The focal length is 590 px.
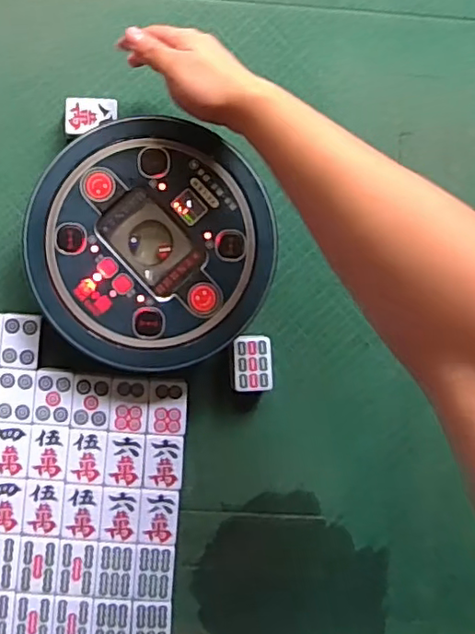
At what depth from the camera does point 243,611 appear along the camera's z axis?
25.25 inches

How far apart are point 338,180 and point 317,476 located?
35.0 cm

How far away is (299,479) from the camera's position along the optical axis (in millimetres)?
645

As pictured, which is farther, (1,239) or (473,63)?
(473,63)

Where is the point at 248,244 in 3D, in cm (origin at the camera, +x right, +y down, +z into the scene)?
(0.5, -7.0, 55.0)

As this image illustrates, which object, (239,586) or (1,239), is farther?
(239,586)

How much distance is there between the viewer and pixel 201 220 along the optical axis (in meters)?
0.536

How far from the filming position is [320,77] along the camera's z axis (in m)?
0.614

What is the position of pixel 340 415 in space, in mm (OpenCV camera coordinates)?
(97, 94, 657)

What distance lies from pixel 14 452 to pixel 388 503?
378 mm

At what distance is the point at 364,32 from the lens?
622 millimetres

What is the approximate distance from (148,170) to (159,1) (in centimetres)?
20.2

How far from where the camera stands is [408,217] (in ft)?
1.263

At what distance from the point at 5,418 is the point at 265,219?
309 mm

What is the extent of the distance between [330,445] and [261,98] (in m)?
0.370

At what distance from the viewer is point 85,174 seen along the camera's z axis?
50.5 cm

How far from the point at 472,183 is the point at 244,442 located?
0.356 meters

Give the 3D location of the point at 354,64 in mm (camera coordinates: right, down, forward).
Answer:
(118, -267, 621)

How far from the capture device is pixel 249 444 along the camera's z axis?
628 millimetres

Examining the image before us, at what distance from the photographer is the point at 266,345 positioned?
0.597m
